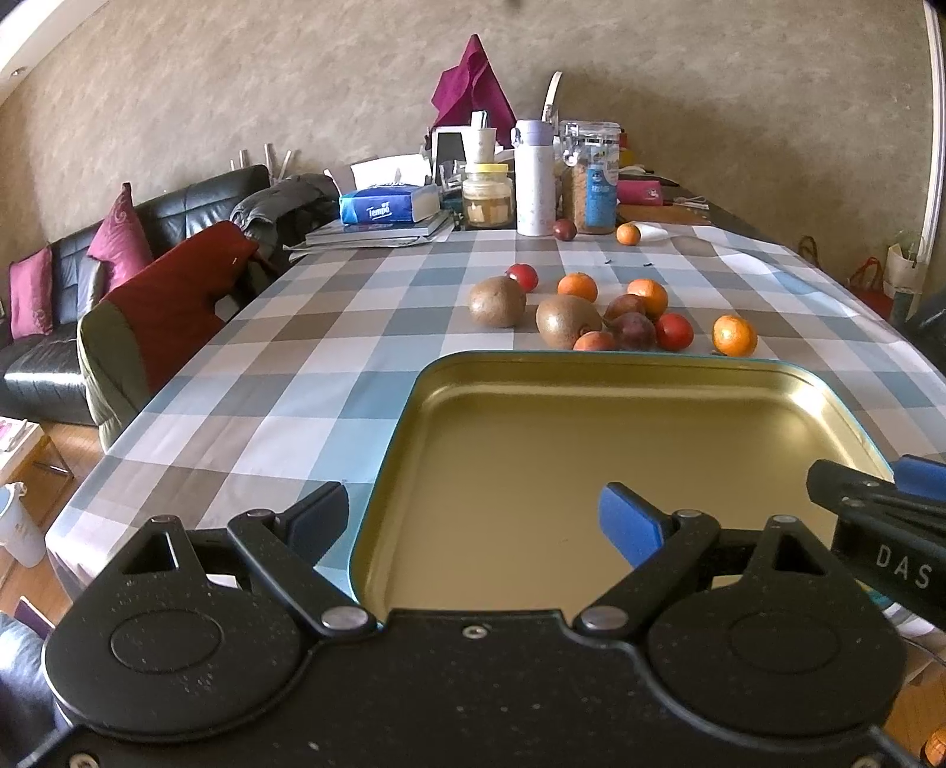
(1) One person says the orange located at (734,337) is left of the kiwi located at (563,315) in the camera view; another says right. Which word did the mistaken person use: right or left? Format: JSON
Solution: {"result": "left"}
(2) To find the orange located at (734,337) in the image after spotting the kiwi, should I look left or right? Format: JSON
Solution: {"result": "right"}
